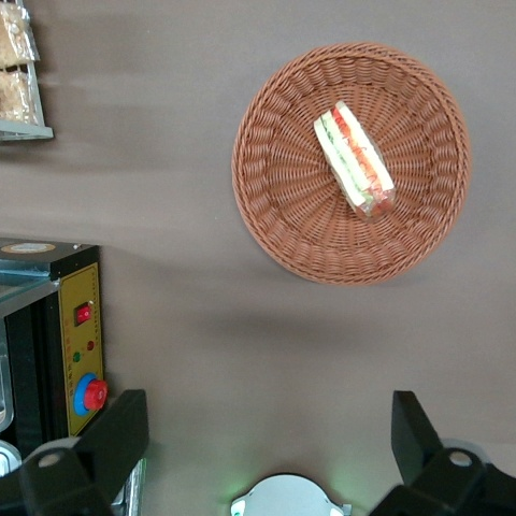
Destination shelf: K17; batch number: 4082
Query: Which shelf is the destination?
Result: Shelf K17
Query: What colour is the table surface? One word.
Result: Grey
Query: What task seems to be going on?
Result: The robot seems to be picking up or placing a wrapped sandwich in a round basket.
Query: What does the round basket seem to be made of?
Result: It seems to be made of woven wicker.
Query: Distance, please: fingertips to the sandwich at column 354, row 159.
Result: ~14 in
